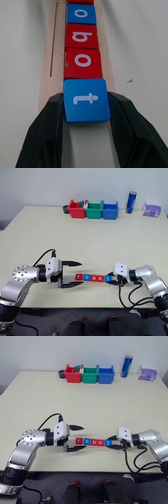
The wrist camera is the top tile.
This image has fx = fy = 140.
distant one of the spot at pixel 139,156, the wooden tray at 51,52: the wooden tray at 51,52
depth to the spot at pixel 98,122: 9.2 cm
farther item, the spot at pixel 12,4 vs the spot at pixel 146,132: the spot at pixel 12,4
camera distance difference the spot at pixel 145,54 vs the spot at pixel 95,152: 5.0 cm
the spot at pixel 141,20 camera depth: 17.6 cm
